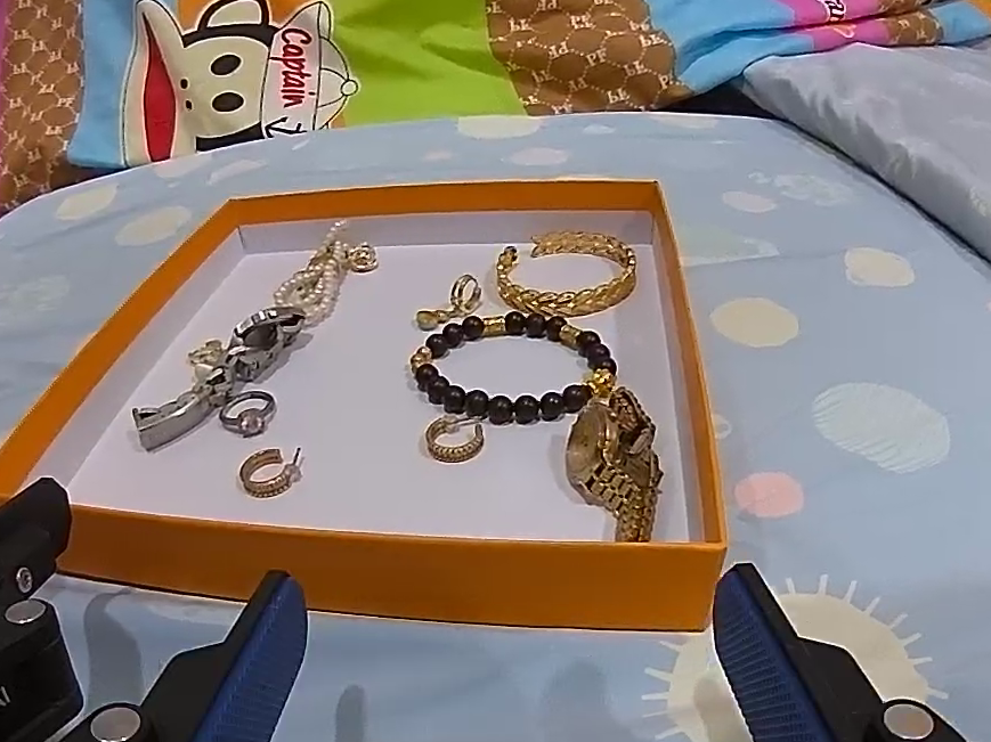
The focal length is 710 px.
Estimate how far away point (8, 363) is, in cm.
27.6
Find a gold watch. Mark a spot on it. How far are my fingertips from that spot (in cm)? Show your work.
Where the fingertips would meet: pixel (515, 600), depth ≈ 12.9 cm
Gold watch: pixel (609, 453), depth ≈ 18.8 cm
Ahead = object depth − fingertip depth = 18.8 − 12.9 = 5.9 cm
Right of the fingertips ≈ 2.6 cm
Down from the fingertips ≈ -2.4 cm
Total distance = √(ahead² + right² + down²) = √(5.9² + 2.6² + (-2.4)²) = 6.9 cm
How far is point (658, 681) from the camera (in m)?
0.149
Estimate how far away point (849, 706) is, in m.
0.076
